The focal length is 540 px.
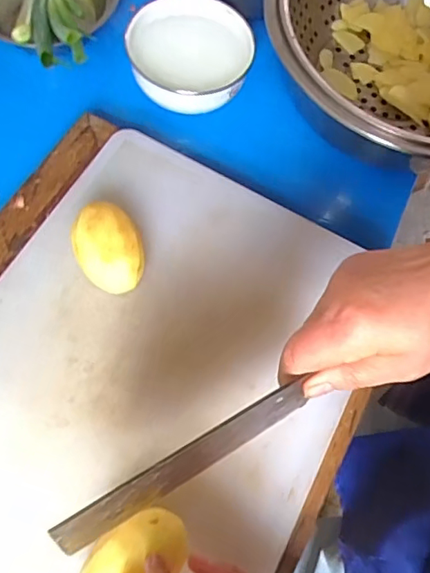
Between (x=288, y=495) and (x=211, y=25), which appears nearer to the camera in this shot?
(x=288, y=495)

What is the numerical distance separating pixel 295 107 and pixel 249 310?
0.26 metres

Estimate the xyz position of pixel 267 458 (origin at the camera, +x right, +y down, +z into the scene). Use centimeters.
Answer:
(4.2, 13.9, 43.8)

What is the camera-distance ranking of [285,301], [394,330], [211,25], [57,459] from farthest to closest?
[211,25] > [285,301] > [57,459] > [394,330]

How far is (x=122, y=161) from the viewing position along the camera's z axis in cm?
52.7

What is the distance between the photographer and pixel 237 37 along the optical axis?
60.0cm

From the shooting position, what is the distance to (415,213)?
4.885ft

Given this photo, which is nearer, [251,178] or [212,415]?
[212,415]

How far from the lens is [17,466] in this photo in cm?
42.3

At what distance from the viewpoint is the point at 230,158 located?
597mm

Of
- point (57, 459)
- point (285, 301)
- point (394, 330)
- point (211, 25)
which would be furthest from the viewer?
point (211, 25)

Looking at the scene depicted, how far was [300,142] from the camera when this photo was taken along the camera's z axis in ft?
1.97

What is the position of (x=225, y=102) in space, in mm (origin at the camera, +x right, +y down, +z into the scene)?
(12, -205, 590)

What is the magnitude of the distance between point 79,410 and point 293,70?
36.5 cm

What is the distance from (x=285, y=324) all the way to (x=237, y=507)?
0.15 metres

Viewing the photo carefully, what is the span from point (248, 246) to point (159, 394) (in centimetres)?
15.9

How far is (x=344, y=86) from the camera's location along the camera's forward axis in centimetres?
63.6

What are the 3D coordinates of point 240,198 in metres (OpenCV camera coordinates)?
(0.025, -0.086, 0.520)

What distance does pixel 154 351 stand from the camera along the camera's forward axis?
18.10 inches

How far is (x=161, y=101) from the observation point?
0.59m

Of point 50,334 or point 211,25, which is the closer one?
point 50,334

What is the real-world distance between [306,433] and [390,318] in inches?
7.53

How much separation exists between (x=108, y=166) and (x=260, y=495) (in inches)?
12.95
